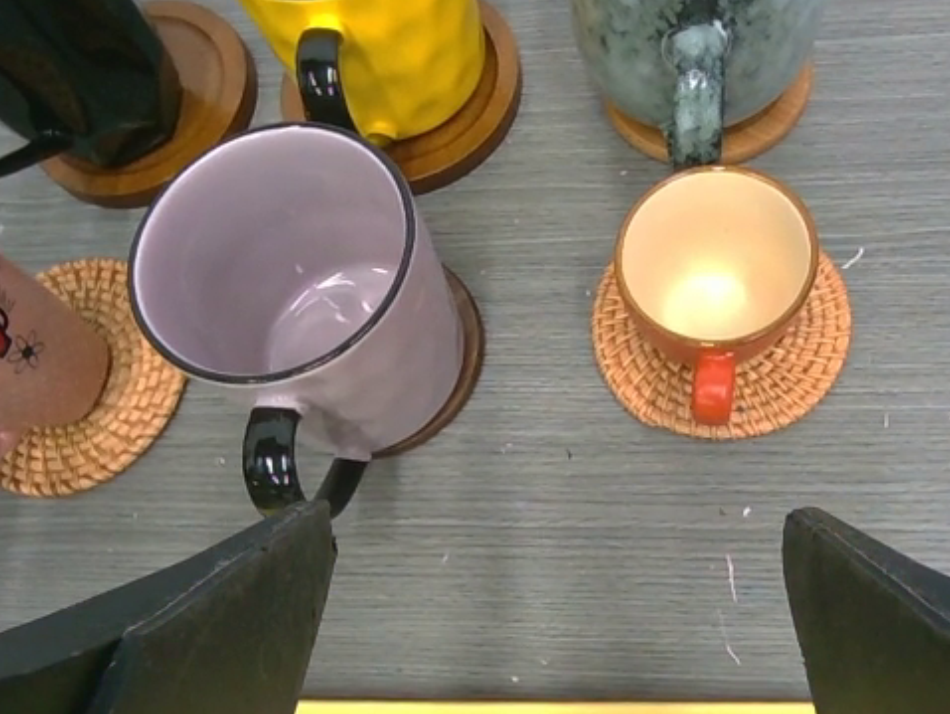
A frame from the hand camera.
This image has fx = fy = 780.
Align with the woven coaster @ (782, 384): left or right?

right

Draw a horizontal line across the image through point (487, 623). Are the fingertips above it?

yes

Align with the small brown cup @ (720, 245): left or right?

right

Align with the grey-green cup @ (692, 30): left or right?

right

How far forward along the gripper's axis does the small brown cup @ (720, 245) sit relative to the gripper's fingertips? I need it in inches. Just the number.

5.0

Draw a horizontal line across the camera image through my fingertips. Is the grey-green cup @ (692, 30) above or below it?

above

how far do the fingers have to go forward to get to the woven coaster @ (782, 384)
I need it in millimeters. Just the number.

118

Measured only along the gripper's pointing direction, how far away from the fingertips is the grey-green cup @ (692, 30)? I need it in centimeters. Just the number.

17.8

